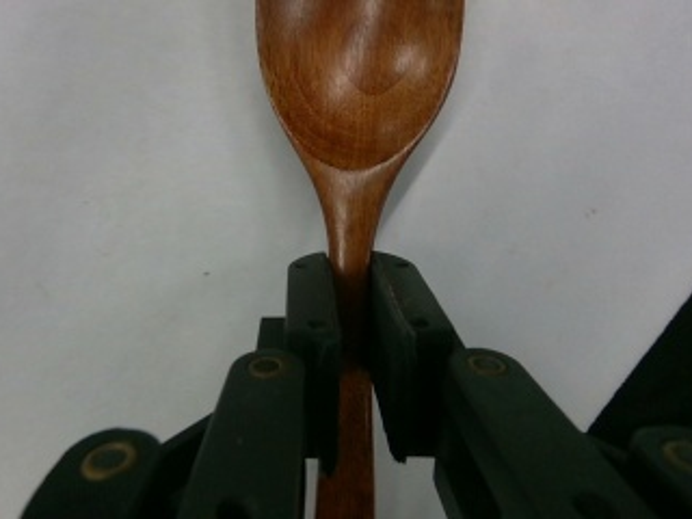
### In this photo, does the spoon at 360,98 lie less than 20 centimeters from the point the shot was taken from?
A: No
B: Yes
B: Yes

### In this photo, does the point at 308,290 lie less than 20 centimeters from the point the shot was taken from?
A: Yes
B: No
A: Yes

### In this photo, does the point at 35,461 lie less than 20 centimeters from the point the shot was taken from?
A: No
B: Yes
B: Yes

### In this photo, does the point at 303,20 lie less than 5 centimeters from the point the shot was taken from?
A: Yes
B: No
B: No

